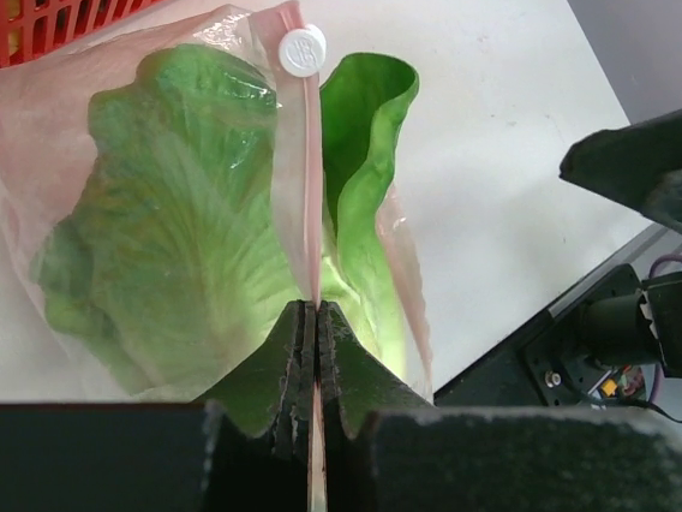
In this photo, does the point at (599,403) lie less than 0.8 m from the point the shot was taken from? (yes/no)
Yes
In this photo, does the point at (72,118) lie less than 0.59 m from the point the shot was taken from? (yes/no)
Yes
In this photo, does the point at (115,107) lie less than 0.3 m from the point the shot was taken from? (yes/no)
Yes
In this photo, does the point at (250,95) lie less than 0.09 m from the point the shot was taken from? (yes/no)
No
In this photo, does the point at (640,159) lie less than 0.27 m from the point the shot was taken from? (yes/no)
Yes
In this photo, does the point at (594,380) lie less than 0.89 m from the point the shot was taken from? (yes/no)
Yes
